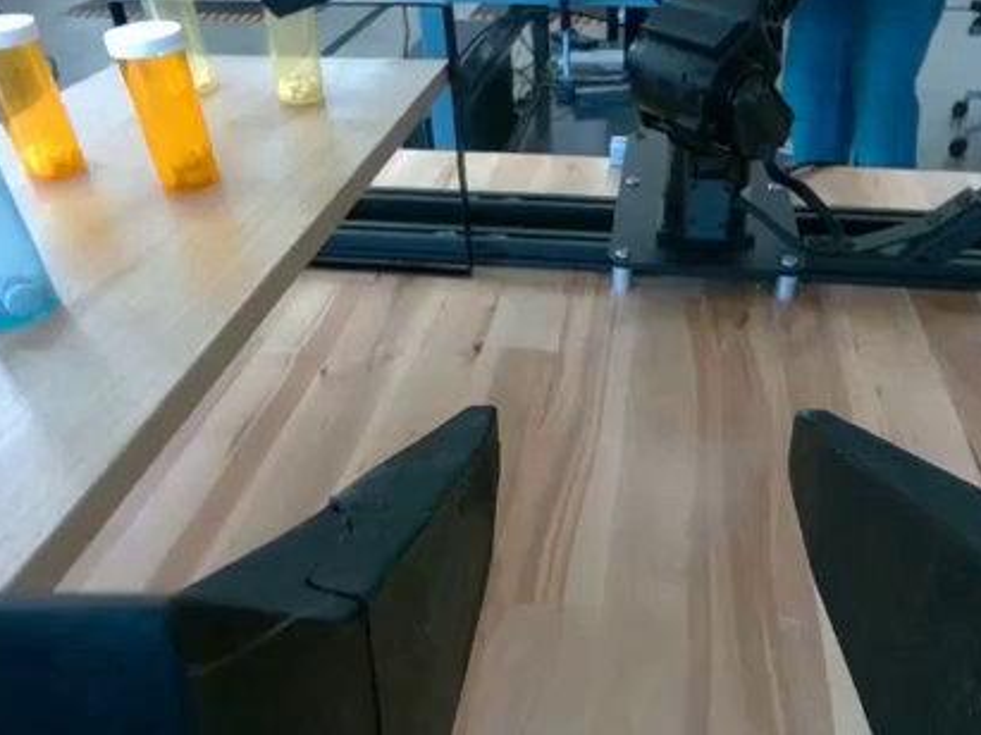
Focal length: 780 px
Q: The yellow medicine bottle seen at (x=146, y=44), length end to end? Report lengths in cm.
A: 6.3
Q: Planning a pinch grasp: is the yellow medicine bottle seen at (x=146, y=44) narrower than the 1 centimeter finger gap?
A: no
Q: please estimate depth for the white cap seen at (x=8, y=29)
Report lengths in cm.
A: 29.0
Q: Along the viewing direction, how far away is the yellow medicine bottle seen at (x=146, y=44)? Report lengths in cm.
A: 27.8
